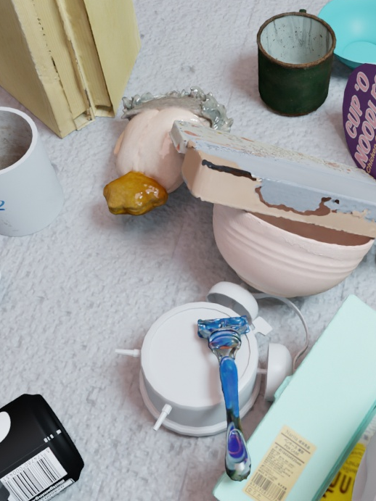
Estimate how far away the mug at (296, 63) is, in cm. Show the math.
Opposite edges: (299, 9), (299, 116)
Real size ≈ 12.0 cm
Size in the image = 116 - 9 = 107 px
Focal length ≈ 670 px
Depth = focal length * real size / size in the image = 670 * 12.0 / 107 = 75.1 cm
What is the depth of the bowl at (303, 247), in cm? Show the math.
Opposite edges: (212, 213), (371, 248)
Real size ≈ 14.7 cm
Size in the image = sqrt((371 - 212)^2 + (248 - 213)^2) = 163 px
Depth = focal length * real size / size in the image = 670 * 14.7 / 163 = 60.4 cm
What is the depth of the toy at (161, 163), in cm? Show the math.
Opposite edges: (211, 94), (109, 211)
Real size ≈ 15.7 cm
Size in the image = sqrt((211 - 109)^2 + (211 - 94)^2) = 155 px
Depth = focal length * real size / size in the image = 670 * 15.7 / 155 = 67.9 cm
